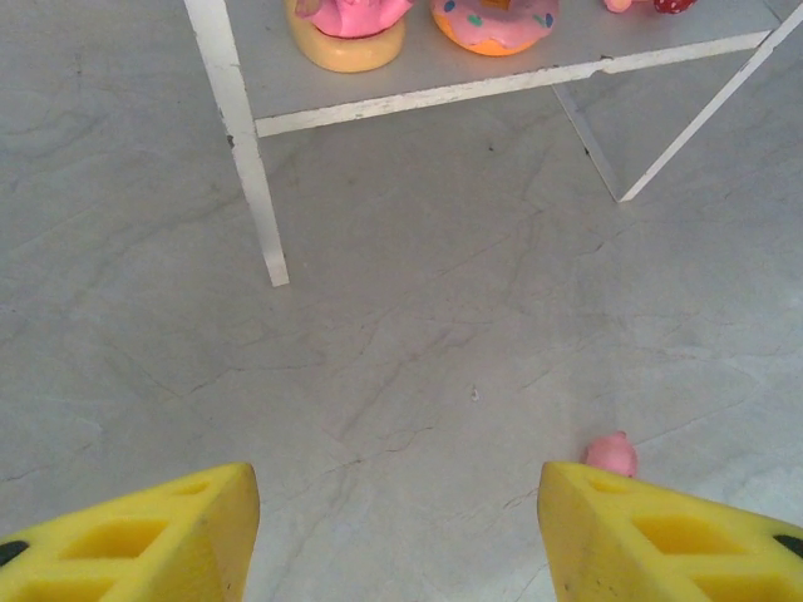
Operator: To put the white shelf leg located at (232, 100) at the image centre by sliding the object itself, should it move left or right?
[A] left [B] right
Robot: [B]
Operator: If this photo were flipped left to right, would the white shelf leg located at (232, 100) appear to the left or right of the pink toy located at (611, 452)?
[A] left [B] right
Robot: [B]
Operator: Scrolling through this picture from its upper end, which of the white shelf leg located at (232, 100) or the pink toy located at (611, 452) do you come across first?
[A] the pink toy [B] the white shelf leg
Robot: [B]
